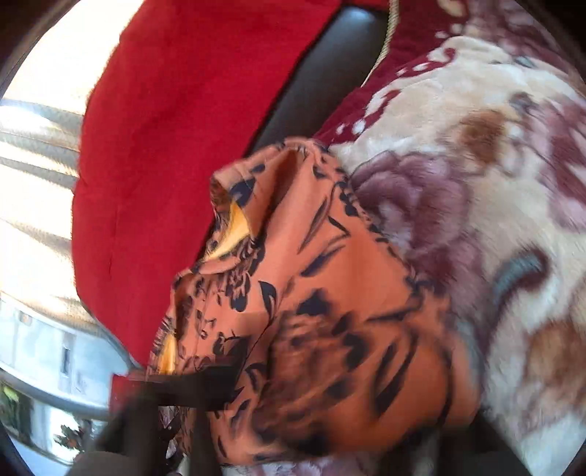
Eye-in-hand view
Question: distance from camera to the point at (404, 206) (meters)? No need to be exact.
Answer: Depth: 0.09 meters.

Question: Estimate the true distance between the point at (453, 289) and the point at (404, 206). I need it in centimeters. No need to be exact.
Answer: That's roughly 4 centimeters.

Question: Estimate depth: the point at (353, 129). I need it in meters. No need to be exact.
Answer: Depth: 0.15 meters.

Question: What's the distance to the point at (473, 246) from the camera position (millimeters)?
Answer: The depth is 61 millimeters.

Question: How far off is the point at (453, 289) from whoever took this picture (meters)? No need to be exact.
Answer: 0.06 meters or so.

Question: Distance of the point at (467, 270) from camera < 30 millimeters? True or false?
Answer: false

